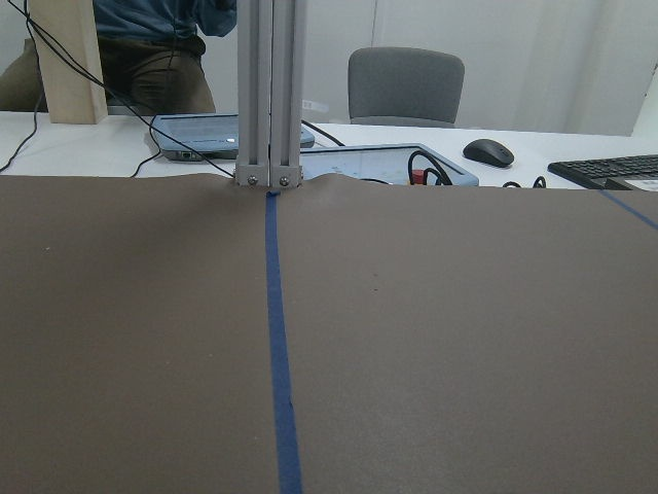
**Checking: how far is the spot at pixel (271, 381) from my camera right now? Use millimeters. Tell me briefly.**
261 millimeters.

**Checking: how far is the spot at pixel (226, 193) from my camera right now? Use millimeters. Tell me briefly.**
487 millimeters.

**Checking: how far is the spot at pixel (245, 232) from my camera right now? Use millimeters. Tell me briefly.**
417 millimeters.

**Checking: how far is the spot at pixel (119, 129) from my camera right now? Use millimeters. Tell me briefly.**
997 millimeters.

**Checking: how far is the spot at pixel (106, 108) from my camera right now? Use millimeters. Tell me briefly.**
1069 millimeters.

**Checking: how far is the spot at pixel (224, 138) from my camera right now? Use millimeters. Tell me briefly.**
902 millimeters.

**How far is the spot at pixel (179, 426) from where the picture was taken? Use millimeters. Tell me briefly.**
The depth is 230 millimeters.

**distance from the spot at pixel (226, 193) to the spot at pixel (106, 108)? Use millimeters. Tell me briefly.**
About 749 millimeters, straight-line.

